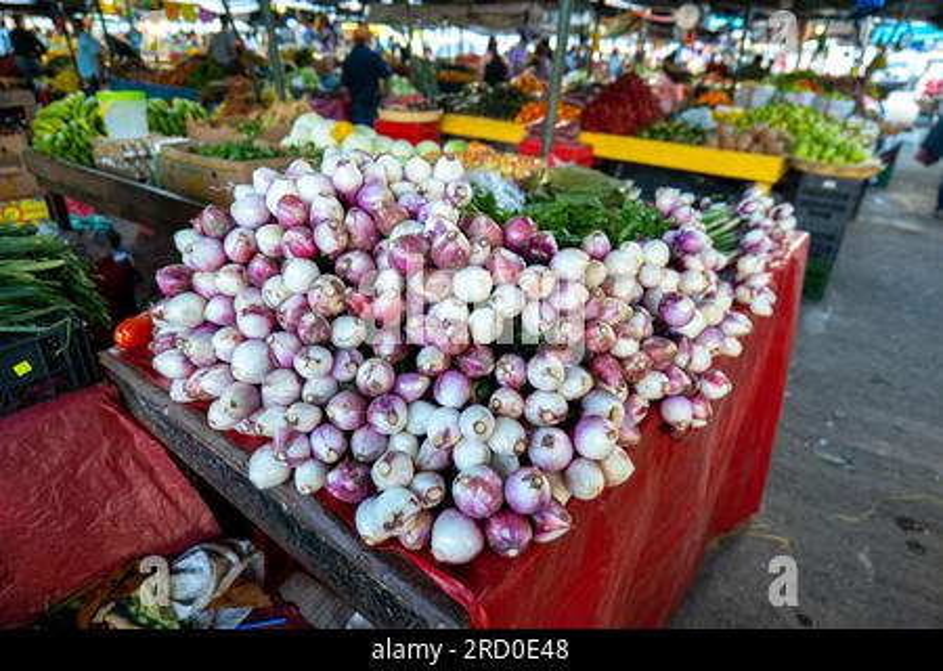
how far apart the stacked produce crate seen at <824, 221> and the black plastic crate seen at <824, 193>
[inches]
6.3 inches.
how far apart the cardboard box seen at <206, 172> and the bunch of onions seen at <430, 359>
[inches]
58.7 inches.
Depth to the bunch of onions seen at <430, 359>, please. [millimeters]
1184 millimeters.
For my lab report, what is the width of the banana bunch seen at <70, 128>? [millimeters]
314 millimeters.
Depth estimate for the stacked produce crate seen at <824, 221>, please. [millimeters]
3977 millimeters.
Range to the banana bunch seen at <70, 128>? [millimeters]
2927 millimeters.
